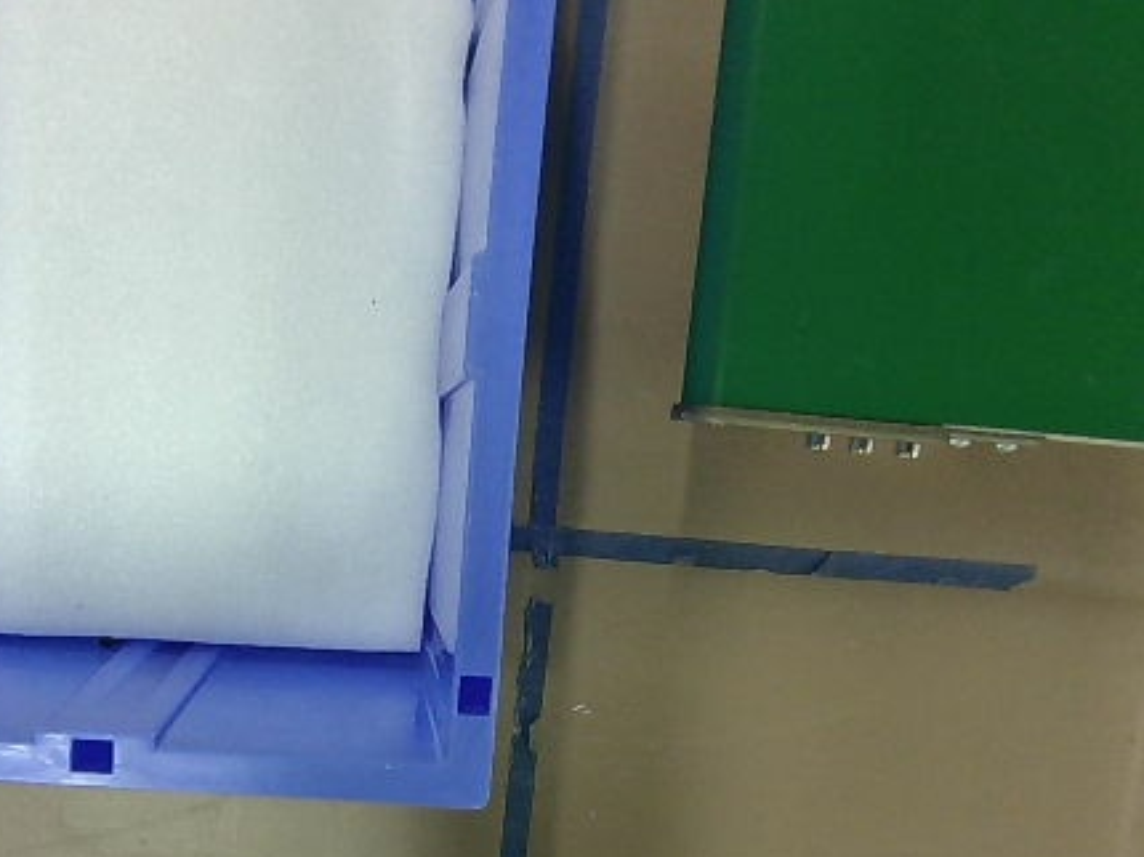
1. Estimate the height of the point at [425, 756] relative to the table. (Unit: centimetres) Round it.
It's 13 cm up.
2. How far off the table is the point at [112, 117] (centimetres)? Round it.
It's 3 cm up.
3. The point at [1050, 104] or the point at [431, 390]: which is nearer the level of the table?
The point at [431, 390] is lower.
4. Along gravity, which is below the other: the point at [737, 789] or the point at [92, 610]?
It's the point at [737, 789].
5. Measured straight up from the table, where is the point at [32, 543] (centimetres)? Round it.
Its height is 4 cm.
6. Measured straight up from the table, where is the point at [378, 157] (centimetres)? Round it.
It's 3 cm up.
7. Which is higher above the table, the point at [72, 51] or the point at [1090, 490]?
It's the point at [72, 51].
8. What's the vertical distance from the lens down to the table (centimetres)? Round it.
It's 44 cm up.
